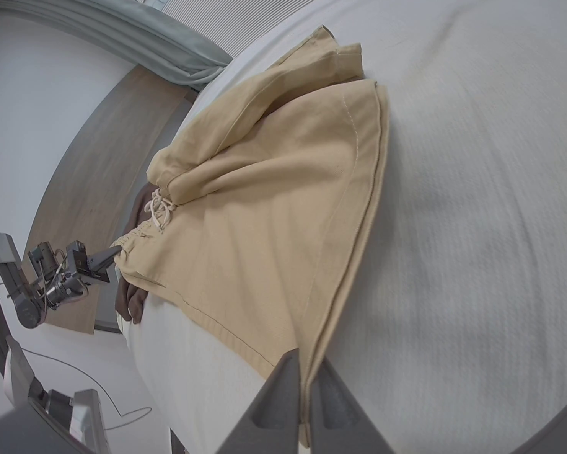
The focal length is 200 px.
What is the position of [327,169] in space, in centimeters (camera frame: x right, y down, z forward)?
(2.8, -3.7, 12.4)

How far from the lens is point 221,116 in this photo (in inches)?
6.95

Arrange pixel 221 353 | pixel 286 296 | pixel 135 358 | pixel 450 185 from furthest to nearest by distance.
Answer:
1. pixel 135 358
2. pixel 221 353
3. pixel 286 296
4. pixel 450 185

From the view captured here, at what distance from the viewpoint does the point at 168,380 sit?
0.194 m

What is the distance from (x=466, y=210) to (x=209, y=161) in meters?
0.222

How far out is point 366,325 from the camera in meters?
0.079

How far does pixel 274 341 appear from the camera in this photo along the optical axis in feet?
0.365

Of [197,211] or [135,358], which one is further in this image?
[135,358]

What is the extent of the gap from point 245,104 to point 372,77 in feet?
0.358

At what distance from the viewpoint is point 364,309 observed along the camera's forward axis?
83mm

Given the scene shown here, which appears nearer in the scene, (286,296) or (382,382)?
(382,382)

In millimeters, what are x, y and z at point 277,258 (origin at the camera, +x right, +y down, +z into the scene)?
(-4, 22, 134)

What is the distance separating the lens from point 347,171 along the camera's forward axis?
11.5 centimetres

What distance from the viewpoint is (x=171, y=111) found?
40.30 inches

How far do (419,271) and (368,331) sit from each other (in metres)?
0.036

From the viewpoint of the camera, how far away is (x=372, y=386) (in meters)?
0.065

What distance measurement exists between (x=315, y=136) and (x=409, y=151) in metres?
0.065

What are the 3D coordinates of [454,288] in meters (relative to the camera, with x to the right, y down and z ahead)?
(0.068, 0.023, 0.059)

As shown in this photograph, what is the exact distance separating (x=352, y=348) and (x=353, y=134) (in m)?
0.123

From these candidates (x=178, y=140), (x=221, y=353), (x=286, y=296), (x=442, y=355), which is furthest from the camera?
(x=178, y=140)

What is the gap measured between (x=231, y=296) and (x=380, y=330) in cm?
11.7

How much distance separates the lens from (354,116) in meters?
0.113

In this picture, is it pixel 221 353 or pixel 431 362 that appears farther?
pixel 221 353
